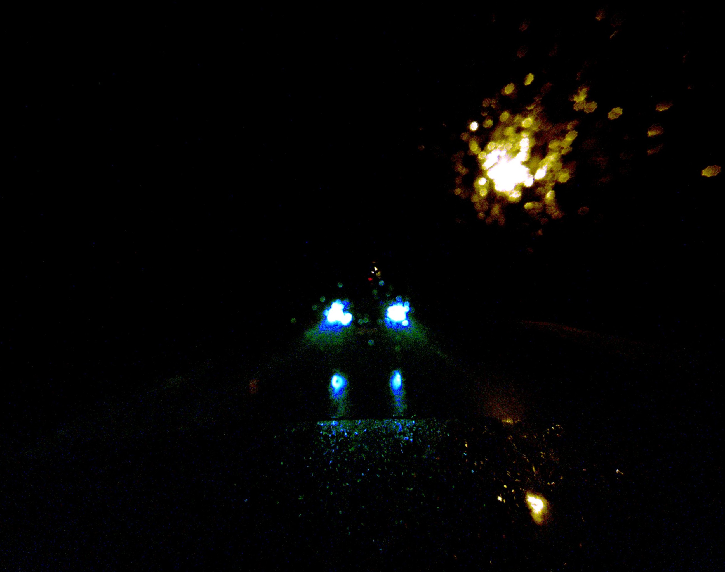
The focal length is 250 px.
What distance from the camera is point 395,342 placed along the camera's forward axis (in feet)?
19.5

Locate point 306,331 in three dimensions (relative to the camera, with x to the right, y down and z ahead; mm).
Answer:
(-2003, 1517, 8962)

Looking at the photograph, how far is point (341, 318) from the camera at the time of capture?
5.86 m

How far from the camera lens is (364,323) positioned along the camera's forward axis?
5.69m

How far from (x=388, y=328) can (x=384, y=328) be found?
17cm

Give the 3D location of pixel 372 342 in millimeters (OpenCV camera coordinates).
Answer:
(193, 1233, 5826)

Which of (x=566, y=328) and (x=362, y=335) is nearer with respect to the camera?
(x=362, y=335)

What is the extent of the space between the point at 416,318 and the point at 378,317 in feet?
20.9

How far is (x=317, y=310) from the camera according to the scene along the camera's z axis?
54.2 feet

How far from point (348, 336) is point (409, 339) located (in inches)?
98.2

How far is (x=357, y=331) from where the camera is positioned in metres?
5.76

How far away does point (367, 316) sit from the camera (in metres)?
5.87

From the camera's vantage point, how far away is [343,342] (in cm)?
572

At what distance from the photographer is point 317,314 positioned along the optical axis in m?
14.2

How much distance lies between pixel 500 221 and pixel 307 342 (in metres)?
13.5

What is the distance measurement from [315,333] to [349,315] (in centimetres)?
348

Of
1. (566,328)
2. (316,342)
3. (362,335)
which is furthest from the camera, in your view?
(566,328)

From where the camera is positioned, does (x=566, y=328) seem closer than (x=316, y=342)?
No

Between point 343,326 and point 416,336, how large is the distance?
3160mm

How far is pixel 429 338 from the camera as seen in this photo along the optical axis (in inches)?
301

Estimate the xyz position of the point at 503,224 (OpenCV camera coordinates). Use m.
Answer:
(7.96, -3.68, 14.51)

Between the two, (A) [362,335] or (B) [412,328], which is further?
(B) [412,328]

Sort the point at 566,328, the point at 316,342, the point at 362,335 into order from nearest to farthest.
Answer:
the point at 362,335
the point at 316,342
the point at 566,328
